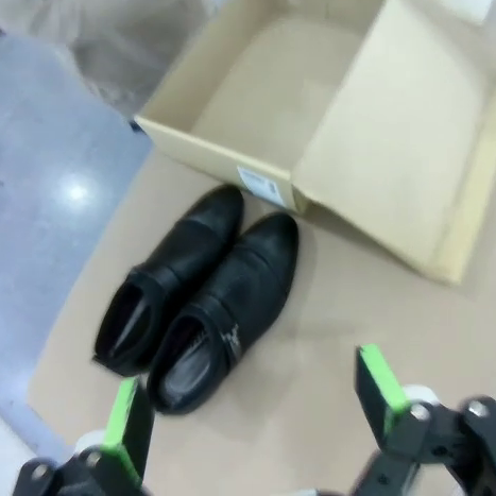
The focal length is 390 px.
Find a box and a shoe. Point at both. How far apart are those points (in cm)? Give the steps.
Box: at (357, 102), depth ≈ 38.5 cm
Shoe: at (241, 300), depth ≈ 42.3 cm
Gap across the image ≈ 25.1 cm
Depth gap = 42.3 − 38.5 = 3.8 cm
Distance = √(gap across the image² + depth gap²) = √(25.1² + 3.8²) = 25.4 cm
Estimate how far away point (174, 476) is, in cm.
45.9
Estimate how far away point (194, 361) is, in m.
0.407
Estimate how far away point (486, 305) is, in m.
0.393
